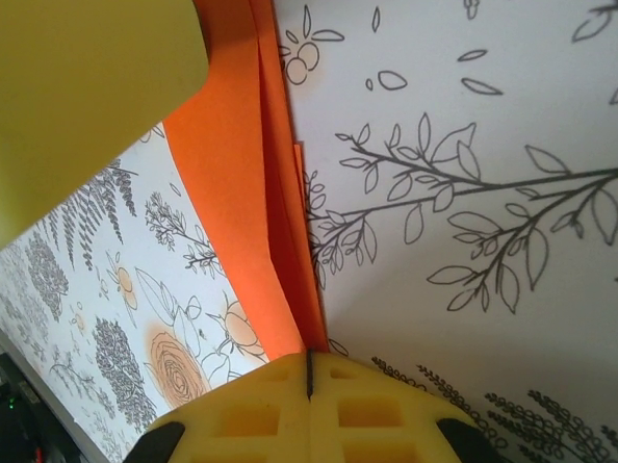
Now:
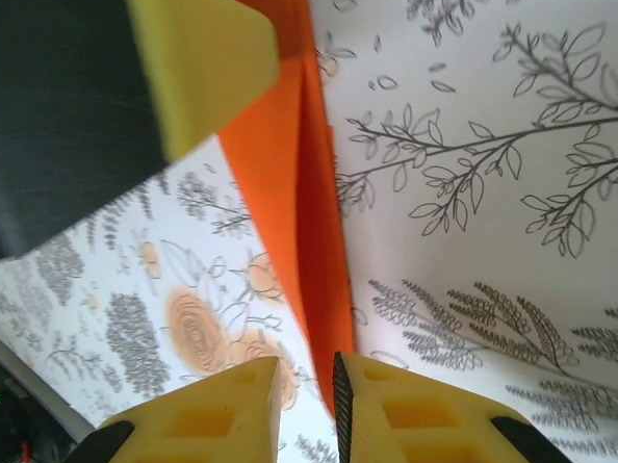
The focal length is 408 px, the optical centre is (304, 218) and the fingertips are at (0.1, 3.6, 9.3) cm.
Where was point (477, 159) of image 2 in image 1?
[538, 207]
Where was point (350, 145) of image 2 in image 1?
[341, 171]
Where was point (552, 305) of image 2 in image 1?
out of view
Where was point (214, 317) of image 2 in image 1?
[195, 364]
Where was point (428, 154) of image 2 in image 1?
[456, 193]
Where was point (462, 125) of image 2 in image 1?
[513, 150]
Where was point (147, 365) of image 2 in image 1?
[135, 398]
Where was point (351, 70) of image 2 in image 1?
[338, 60]
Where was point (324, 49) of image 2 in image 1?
[298, 29]
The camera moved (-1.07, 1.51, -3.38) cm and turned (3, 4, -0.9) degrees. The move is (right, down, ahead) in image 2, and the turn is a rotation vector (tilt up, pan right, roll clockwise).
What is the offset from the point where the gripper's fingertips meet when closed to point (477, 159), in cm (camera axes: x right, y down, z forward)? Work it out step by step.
In image 1: (538, 207)
Lens distortion: small
With the camera's turn undone = (538, 207) rotated by (-3, -4, 0.9) degrees = (502, 232)
Disparity in y = 232 - 159 = 73 px
Pixels from centre = 232 - 218 = 14 px
Depth = (focal length * move down - pixels from centre * move ahead) / disparity = (408 * 1.51 - 14 * (-3.38)) / 73 = (616.08 - (-47.32)) / 73 = 663.4 / 73 = 9.1 cm
Right of the camera = (x - centre x) * depth / focal length = (477 - 304) * 9.1 / 408 = 3.9 cm
Down from the camera = (y - centre y) * depth / focal length = (159 - 218) * 9.1 / 408 = -1.3 cm
From the fingertips = (right, down, depth) - fingertips = (3.9, -1.3, 9.1) - (0.1, 3.6, 9.3) = (3.8, -4.9, -0.2) cm
Would the fingertips close on that exact spot? no
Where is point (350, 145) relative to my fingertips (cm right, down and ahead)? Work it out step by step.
In image 1: (341, 171)
Lens distortion: small
With the camera's turn undone = (341, 171) rotated by (-3, -4, 0.9) degrees = (313, 193)
Disparity in y = 193 - 145 = 48 px
Pixels from centre = 193 - 218 = -25 px
Depth = (focal length * move down - pixels from centre * move ahead) / disparity = (408 * 1.51 - (-25) * (-3.38)) / 48 = (616.08 - 84.5) / 48 = 531.58 / 48 = 11.1 cm
Right of the camera = (x - centre x) * depth / focal length = (350 - 304) * 11.1 / 408 = 1.3 cm
Down from the camera = (y - centre y) * depth / focal length = (145 - 218) * 11.1 / 408 = -2.0 cm
From the fingertips = (right, down, depth) - fingertips = (1.3, -2.0, 11.1) - (0.1, 3.6, 9.3) = (1.2, -5.6, 1.8) cm
Would the fingertips close on that exact spot? no
